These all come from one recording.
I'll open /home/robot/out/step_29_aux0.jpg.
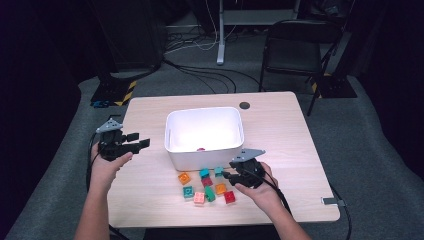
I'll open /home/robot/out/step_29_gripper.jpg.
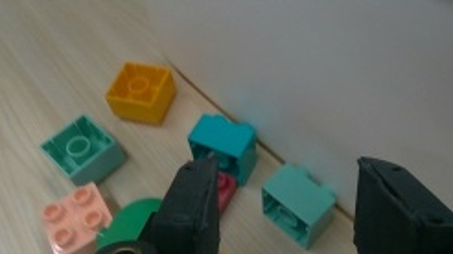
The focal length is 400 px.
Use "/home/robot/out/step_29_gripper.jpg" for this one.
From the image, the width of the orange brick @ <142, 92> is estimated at 38 millimetres.
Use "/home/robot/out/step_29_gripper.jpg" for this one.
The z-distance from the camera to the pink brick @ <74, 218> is 202 millimetres.
